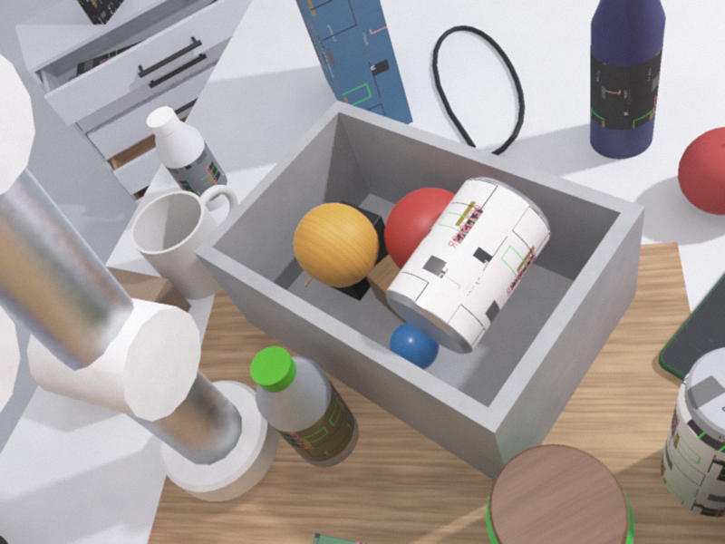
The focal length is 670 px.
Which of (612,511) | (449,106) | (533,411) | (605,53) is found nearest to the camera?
(612,511)

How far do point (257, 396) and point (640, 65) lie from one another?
421 millimetres

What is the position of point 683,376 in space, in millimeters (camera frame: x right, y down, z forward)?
(248, 81, 516)

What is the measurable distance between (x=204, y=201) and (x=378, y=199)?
0.592 ft

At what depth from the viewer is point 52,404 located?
678 millimetres

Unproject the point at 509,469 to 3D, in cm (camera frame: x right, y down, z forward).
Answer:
(9.2, 12.4, 42.0)

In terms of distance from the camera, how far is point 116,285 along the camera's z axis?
0.414 m

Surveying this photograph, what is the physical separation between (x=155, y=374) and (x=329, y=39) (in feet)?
1.268

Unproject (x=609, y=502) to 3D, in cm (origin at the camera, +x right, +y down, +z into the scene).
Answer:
(14.5, 13.6, 39.4)

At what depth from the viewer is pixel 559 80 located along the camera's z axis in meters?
0.748

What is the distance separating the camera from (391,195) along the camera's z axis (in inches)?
27.17

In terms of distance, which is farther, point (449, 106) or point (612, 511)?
point (449, 106)

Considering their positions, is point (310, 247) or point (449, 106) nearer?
point (310, 247)

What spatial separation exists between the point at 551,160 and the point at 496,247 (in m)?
0.274

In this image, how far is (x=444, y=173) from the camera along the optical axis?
1.944 feet

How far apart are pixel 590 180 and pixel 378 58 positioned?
0.248m

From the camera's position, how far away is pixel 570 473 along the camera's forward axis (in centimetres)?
40.9

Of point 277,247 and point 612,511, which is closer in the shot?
point 612,511

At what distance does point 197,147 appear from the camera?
716 mm

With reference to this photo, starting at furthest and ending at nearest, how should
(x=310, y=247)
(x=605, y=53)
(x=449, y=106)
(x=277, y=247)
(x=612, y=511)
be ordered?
1. (x=449, y=106)
2. (x=277, y=247)
3. (x=605, y=53)
4. (x=310, y=247)
5. (x=612, y=511)

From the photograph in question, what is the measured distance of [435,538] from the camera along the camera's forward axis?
1.655 ft

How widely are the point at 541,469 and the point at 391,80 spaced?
0.454 meters

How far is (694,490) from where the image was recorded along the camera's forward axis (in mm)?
433
